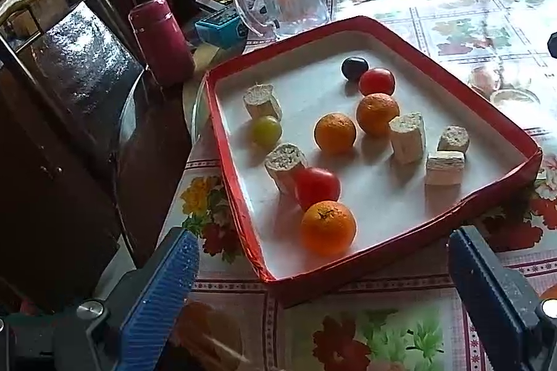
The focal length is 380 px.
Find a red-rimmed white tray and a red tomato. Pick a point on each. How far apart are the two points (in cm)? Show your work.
Red-rimmed white tray: at (401, 215), depth ≈ 25.3 cm
Red tomato: at (318, 185), depth ≈ 25.8 cm
Gap across the image ≈ 6.0 cm
Depth gap = 25.8 − 25.3 = 0.5 cm
Distance = √(gap across the image² + depth gap²) = √(6.0² + 0.5²) = 6.0 cm
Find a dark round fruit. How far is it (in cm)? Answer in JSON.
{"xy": [352, 68], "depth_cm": 38.2}
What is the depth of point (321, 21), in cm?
49.7
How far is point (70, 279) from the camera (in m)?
0.990
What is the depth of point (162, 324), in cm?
8.3
